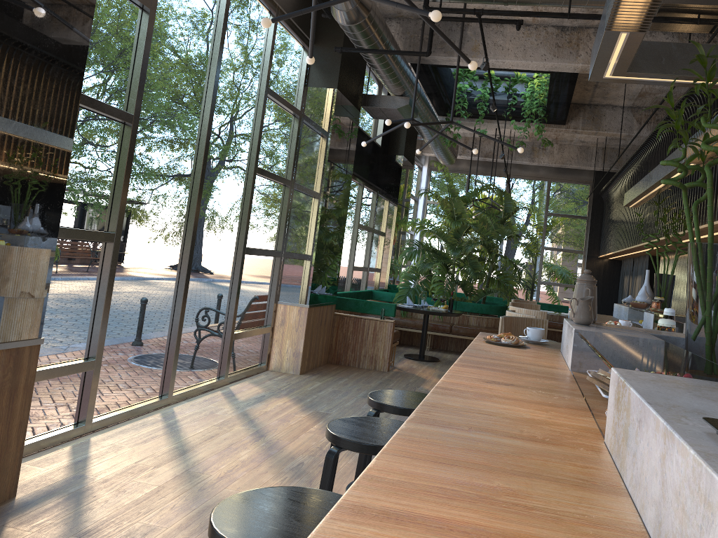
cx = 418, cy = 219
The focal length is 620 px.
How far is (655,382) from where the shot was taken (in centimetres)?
115

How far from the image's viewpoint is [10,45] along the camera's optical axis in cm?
277

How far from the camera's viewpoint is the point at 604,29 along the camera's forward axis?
7.63ft

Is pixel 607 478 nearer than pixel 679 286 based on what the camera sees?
Yes

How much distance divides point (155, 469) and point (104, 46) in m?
2.64

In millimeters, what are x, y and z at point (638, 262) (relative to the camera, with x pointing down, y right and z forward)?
(830, 4233, 11974)

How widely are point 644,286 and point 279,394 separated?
3716mm

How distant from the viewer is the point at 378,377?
736cm

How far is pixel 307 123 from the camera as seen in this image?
720 cm

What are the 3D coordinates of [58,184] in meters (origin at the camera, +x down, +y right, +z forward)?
(-0.17, -1.81, 3.14)

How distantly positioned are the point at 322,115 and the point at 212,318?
8.76 ft

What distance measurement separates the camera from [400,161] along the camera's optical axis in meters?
11.1

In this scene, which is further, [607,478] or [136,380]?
[136,380]

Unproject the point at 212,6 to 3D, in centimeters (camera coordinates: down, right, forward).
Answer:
(-177, -172, 519)

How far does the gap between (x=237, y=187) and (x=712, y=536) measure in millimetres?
5779

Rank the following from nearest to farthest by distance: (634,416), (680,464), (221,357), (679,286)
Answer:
(680,464), (634,416), (221,357), (679,286)

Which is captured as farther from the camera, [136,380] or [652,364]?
[136,380]

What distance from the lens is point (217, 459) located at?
394 cm

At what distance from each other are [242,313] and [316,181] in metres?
1.70

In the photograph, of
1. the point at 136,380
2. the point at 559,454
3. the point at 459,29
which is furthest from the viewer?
the point at 459,29

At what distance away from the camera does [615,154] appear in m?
13.8

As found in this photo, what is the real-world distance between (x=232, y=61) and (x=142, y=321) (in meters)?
2.41

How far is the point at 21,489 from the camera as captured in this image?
3.16 metres
